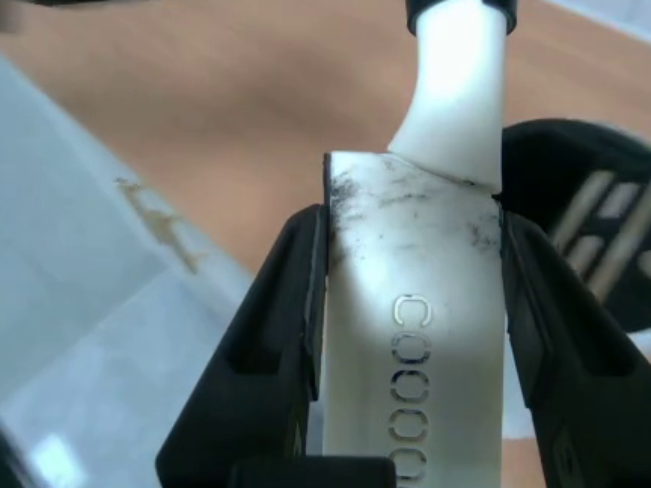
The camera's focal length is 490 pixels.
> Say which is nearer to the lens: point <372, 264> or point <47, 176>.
point <372, 264>
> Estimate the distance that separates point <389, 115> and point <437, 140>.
50.8 cm
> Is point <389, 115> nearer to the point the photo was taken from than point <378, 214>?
no
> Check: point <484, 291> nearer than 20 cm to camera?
yes
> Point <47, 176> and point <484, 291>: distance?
108.3 cm
